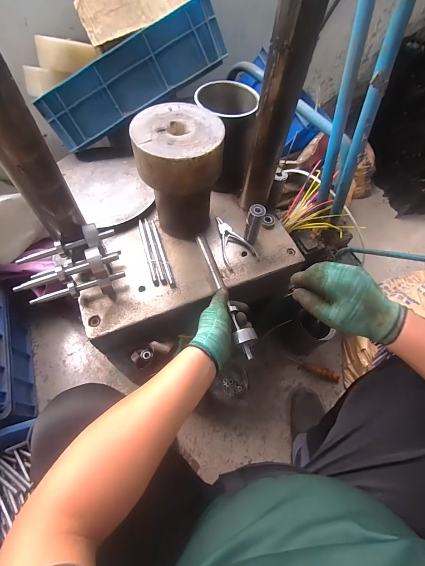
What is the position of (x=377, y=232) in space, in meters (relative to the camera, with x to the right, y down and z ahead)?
(0.735, -0.226, 1.222)

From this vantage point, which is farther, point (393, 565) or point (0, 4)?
point (0, 4)

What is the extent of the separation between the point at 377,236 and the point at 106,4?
3.994 ft

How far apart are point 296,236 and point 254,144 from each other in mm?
275

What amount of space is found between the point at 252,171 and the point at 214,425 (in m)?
0.701

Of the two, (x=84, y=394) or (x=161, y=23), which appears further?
(x=161, y=23)

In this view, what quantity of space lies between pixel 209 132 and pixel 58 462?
0.478 metres

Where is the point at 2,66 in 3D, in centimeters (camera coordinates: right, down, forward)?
(-21.7, -22.5, 28.4)

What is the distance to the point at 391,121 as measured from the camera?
45.01 inches

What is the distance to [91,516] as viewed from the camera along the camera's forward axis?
0.896ft

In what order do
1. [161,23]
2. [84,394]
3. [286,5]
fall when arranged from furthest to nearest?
[161,23] > [84,394] > [286,5]

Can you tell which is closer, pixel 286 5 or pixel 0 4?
pixel 286 5

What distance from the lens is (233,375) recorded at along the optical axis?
33.61 inches

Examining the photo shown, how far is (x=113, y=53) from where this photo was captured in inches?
22.48

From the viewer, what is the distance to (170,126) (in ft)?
1.444

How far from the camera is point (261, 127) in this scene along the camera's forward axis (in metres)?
0.484

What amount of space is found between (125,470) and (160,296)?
0.938ft

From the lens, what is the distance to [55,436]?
398mm

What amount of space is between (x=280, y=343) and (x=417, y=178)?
37.84 inches

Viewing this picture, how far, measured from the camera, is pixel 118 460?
30.6cm

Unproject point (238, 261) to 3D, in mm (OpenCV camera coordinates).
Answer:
(54, -46, 571)

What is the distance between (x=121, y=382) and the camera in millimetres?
844

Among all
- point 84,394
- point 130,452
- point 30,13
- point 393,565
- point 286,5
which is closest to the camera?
point 393,565
